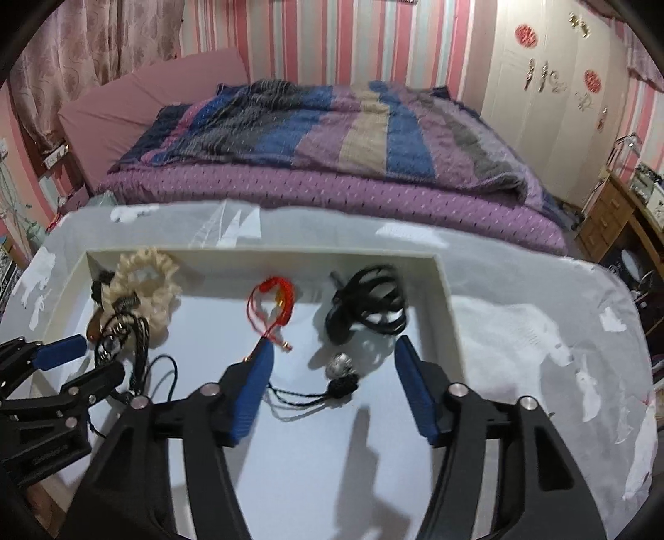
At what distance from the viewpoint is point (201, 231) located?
226 mm

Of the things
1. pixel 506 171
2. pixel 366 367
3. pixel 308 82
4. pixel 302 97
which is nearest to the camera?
pixel 366 367

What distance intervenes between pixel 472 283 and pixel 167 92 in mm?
2018

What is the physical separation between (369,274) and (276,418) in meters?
0.104

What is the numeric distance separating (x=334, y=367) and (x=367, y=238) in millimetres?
118

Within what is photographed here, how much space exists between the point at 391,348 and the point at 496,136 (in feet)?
5.313

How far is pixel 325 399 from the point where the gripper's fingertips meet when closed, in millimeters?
41

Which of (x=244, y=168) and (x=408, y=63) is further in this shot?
(x=408, y=63)

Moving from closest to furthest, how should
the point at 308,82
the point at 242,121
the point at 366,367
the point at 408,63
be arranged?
the point at 366,367, the point at 242,121, the point at 408,63, the point at 308,82

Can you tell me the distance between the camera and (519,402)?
2.33 inches

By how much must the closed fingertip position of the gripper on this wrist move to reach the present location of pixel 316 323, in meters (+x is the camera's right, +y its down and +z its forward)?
(-0.012, -0.002, 0.043)

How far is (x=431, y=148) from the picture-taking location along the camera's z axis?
2.760ft

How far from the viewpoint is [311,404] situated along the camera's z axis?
13.8 centimetres

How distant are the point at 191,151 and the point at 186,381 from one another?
108.1cm

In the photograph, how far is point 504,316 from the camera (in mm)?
176

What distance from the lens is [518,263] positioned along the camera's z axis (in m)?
0.214

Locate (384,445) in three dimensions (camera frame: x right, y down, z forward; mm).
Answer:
(30, 101, 123)

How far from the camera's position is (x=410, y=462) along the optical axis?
0.376 feet

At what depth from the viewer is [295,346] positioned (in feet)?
0.530

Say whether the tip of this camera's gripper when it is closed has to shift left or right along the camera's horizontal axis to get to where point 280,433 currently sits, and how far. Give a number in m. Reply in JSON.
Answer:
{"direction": "left", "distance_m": 0.031}

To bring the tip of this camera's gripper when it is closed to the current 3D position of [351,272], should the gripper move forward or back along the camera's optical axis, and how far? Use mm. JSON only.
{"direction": "forward", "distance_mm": 45}

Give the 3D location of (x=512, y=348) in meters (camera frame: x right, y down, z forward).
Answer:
(0.140, 0.059, 0.157)

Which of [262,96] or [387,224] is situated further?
[262,96]

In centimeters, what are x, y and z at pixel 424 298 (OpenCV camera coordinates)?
(6.6, 1.8, 17.4)

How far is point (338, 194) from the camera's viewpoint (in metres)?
0.763

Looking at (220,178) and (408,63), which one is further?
(408,63)

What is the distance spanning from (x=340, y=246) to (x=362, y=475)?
0.173m
